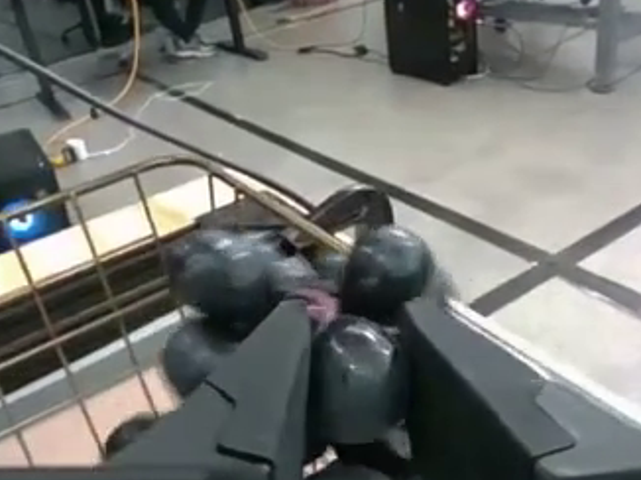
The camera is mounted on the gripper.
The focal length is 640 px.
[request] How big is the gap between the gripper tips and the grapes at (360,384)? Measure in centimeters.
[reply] 1.8 centimeters
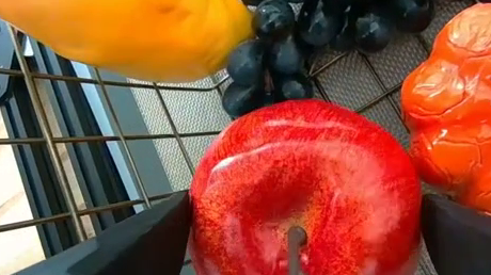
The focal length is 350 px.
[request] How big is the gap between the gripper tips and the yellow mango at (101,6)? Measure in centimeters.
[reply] 9.5 centimeters
